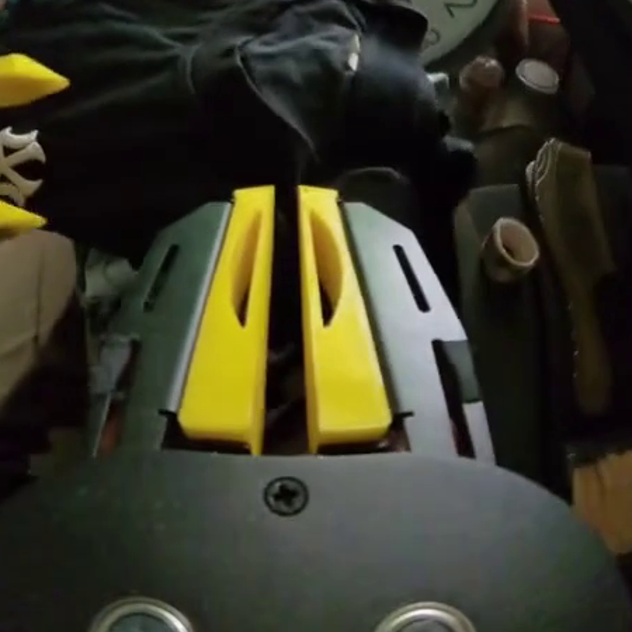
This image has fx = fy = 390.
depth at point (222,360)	0.074 metres.
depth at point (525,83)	0.422 metres.
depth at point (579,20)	0.286 metres.
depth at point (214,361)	0.074 metres.
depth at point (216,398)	0.070 metres.
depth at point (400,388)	0.073 metres.
